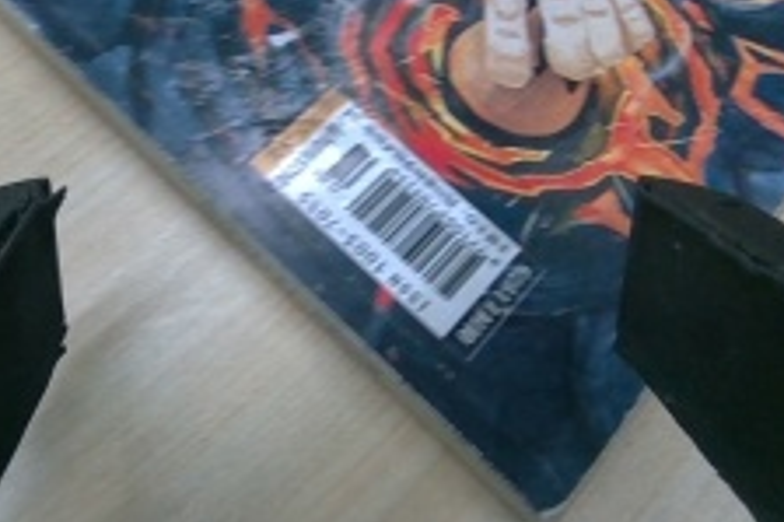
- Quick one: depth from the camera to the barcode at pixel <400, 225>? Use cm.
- approx. 12.2 cm
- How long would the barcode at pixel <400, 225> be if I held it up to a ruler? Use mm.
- approx. 42 mm
